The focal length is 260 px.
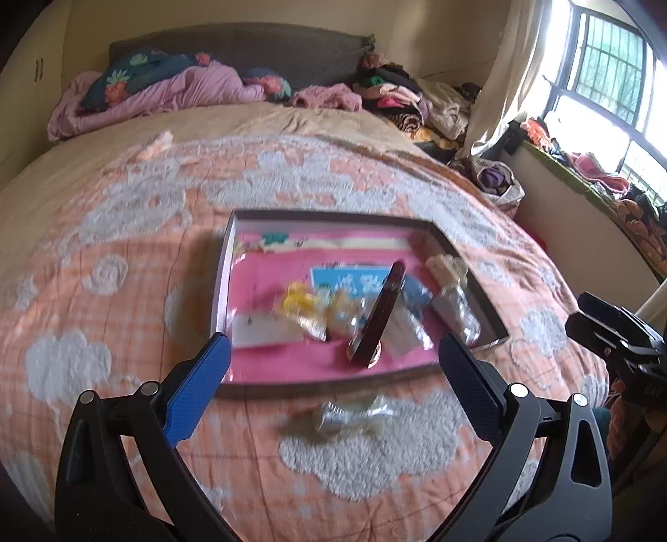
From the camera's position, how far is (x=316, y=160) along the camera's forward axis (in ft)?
1.892

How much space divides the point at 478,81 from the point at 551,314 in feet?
6.939

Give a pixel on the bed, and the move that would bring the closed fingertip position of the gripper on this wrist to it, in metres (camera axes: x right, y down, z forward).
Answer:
(125,258), offset (-0.265, -0.044, 0.119)

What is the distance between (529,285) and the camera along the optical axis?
37.5 cm

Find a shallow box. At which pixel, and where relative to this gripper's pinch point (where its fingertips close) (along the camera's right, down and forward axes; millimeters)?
(233, 271), offset (-113, -28, 146)

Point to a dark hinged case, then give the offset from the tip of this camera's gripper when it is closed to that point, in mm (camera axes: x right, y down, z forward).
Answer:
[381,310], offset (40, 3, 80)

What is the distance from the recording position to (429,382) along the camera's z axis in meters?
0.228

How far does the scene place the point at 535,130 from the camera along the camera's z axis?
4.116 feet

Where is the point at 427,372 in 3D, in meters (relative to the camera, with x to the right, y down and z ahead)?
(0.091, 0.103, 0.221)

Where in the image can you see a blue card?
[350, 281]

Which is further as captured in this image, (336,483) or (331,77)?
(331,77)

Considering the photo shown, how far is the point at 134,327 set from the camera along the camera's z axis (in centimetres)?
19.6

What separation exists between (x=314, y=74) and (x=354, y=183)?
63.08 inches

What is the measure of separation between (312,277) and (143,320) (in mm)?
194

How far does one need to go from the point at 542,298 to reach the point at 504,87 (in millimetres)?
1657

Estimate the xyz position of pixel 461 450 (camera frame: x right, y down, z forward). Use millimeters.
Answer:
(121, 175, 174)

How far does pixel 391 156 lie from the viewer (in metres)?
0.681

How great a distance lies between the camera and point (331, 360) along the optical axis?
22.2cm

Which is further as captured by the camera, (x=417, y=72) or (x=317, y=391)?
(x=417, y=72)

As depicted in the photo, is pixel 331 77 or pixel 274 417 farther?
pixel 331 77

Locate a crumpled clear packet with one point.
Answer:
[350, 417]

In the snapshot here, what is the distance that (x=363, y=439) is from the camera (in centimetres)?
17.8
